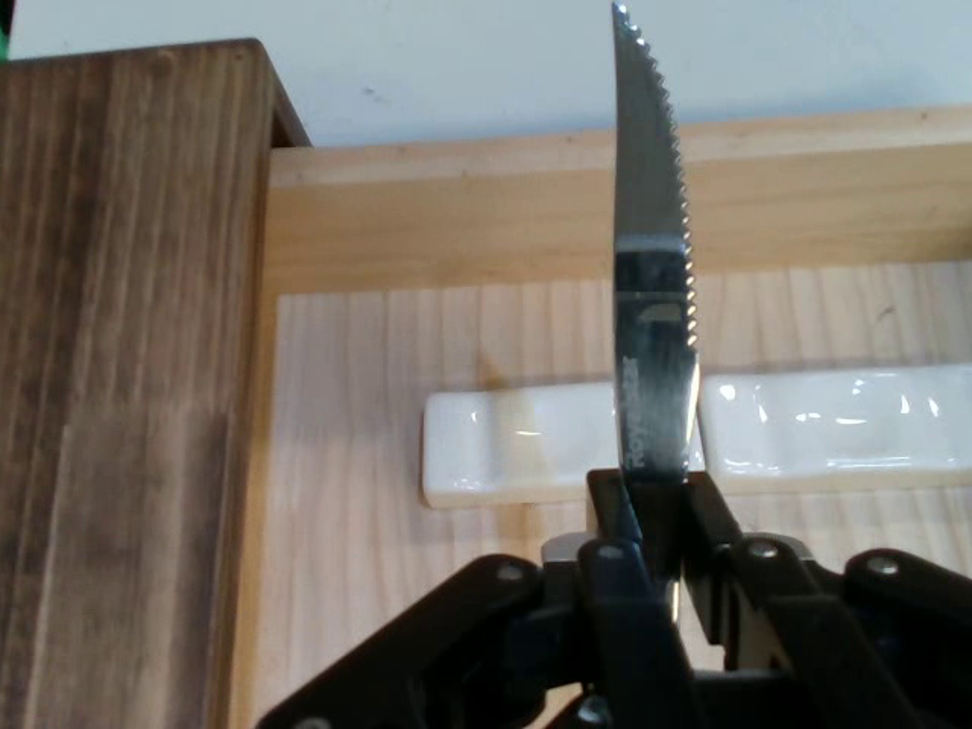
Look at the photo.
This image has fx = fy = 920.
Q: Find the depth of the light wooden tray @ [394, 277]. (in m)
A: 0.383 m.
